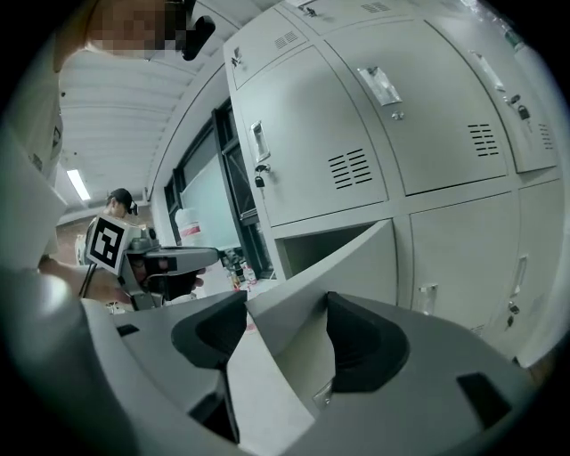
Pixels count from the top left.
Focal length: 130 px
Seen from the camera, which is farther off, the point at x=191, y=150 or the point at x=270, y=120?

the point at x=191, y=150

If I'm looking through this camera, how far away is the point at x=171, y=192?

roughly 2.71 m

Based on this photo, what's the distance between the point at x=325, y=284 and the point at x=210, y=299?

roughly 0.08 m

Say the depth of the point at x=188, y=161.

roughly 2.05 m

